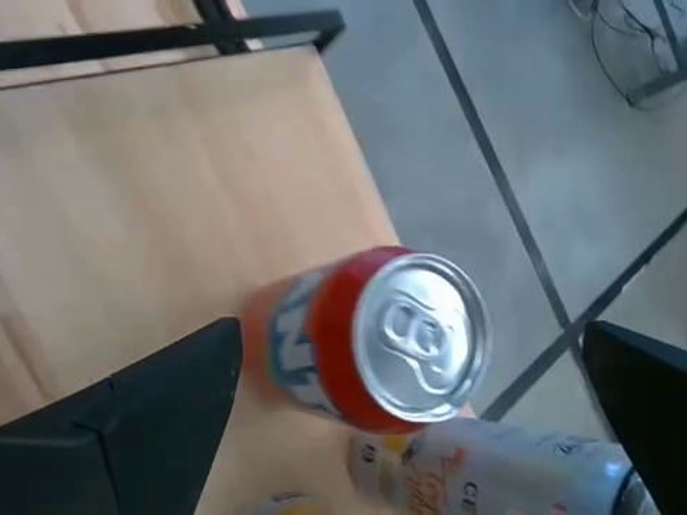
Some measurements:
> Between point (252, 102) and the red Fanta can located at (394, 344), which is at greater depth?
Point (252, 102)
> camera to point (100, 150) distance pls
22.5 cm
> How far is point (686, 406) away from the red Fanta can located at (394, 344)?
8.0 cm
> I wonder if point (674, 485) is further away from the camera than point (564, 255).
No
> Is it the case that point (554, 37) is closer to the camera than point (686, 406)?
No
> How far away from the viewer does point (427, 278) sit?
15.1 cm
